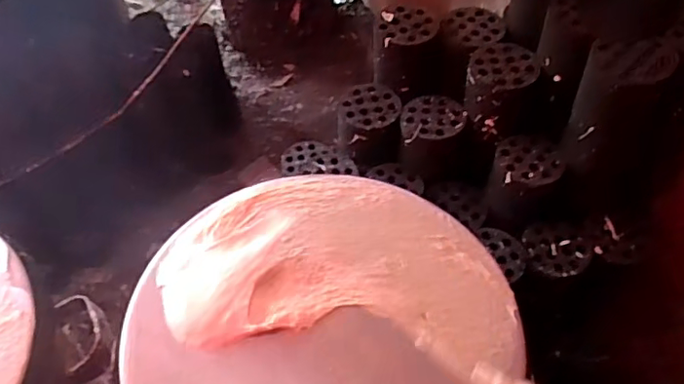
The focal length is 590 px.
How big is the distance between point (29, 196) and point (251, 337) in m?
1.066

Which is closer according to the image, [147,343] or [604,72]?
[147,343]

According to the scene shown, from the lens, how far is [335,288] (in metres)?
0.587

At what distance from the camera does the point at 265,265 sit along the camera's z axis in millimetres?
591

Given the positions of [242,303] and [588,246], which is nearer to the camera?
[242,303]

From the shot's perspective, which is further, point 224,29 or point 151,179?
point 224,29

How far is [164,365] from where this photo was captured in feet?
1.773

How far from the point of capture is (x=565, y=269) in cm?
85.3

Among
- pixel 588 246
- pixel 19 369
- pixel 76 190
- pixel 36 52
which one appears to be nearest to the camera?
pixel 19 369

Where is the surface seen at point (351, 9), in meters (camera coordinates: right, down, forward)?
(0.033, -0.657, 2.137)

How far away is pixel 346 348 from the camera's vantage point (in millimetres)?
545

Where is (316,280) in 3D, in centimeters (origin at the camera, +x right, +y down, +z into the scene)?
(-2.6, 8.8, 59.1)

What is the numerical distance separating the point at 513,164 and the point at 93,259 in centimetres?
115.7

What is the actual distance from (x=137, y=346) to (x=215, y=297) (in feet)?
0.272

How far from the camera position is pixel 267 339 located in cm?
54.6

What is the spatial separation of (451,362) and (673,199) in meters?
0.855

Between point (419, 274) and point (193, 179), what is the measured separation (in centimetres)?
117.1

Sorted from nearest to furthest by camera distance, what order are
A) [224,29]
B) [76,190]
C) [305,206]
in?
[305,206] < [76,190] < [224,29]

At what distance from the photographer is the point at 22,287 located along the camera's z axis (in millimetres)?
607

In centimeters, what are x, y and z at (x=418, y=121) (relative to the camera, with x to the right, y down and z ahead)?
(11.7, -10.8, 90.6)

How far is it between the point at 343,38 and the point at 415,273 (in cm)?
160.7

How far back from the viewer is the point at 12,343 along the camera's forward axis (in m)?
0.565

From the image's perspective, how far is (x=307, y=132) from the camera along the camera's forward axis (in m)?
1.840
